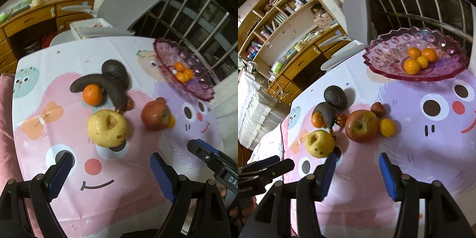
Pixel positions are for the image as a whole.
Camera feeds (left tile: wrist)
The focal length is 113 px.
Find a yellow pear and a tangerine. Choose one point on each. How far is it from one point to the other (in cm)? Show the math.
Yellow pear: at (107, 128), depth: about 18.0 cm
Tangerine: at (93, 94), depth: about 21.1 cm
Offset across the image: about 6.9 cm
Depth offset = 21.1 - 18.0 = 3.1 cm
Distance = sqrt(offset across the image^2 + depth offset^2) = sqrt(6.9^2 + 3.1^2) = 7.6 cm
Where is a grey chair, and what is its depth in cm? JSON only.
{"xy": [103, 31], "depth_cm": 31.8}
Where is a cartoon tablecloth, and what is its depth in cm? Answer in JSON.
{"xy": [78, 60], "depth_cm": 27.9}
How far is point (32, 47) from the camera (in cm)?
81.7
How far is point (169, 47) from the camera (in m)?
0.314
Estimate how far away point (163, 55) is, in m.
0.317
